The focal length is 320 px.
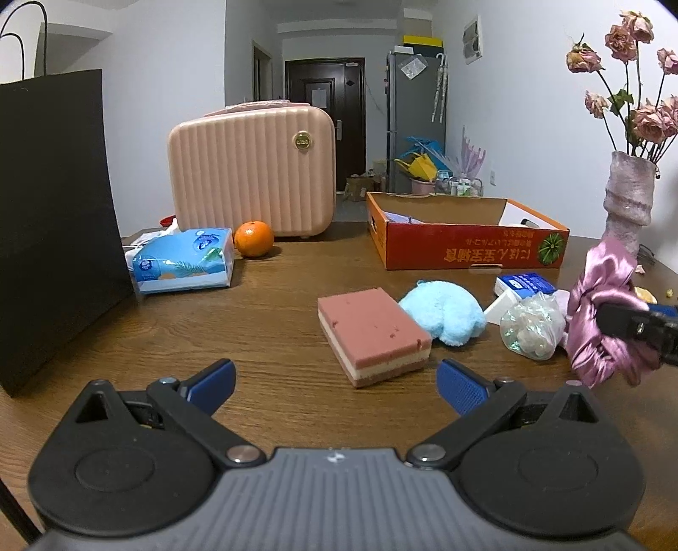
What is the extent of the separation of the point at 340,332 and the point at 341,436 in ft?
0.290

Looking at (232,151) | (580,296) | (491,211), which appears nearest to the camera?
(580,296)

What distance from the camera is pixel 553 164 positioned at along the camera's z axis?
1.078m

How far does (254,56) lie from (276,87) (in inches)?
33.35

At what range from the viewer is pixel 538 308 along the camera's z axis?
0.257 meters

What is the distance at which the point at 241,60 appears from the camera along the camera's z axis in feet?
8.052

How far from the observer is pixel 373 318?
0.927ft

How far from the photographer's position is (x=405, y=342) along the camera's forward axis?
0.249m

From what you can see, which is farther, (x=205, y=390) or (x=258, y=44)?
(x=258, y=44)

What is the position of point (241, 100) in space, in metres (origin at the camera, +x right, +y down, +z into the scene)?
(-0.946, -1.804, 2.655)

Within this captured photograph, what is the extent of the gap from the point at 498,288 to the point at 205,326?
1.158 ft

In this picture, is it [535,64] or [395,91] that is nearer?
[535,64]

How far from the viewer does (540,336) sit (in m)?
0.242

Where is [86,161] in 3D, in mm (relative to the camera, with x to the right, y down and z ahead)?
(-307, -149, 275)

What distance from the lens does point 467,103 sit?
6.646ft

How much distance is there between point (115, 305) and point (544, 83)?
1.693m

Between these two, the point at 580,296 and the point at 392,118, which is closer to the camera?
the point at 580,296

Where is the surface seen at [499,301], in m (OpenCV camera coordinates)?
(0.175, 0.019, 0.311)

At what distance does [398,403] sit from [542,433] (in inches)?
7.20

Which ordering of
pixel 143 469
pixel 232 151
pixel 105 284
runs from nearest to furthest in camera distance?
pixel 143 469, pixel 105 284, pixel 232 151

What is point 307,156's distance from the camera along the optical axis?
491 millimetres

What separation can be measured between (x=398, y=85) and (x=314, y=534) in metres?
3.198

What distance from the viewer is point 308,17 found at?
3.219 meters
